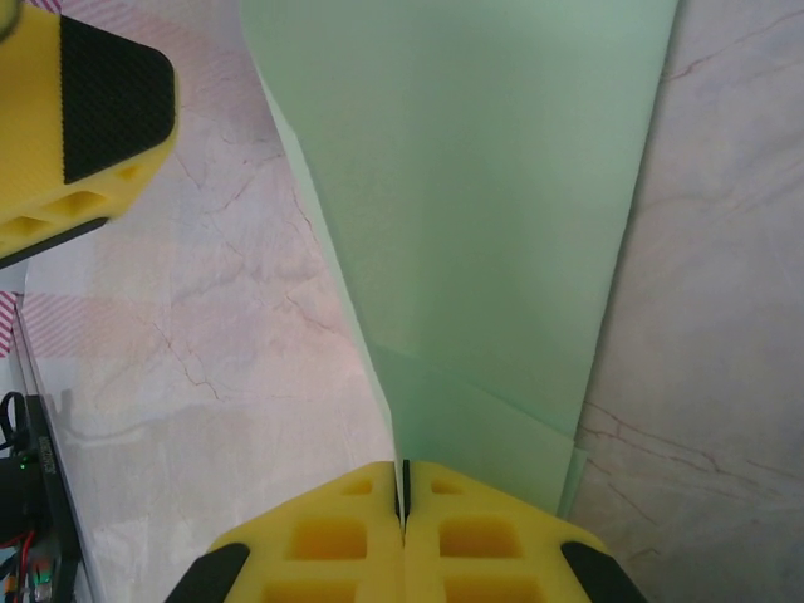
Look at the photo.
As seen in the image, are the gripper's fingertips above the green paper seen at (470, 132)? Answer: No.
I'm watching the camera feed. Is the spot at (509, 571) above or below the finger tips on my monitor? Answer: Below.
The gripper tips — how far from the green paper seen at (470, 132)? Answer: Roughly 2.7 inches.
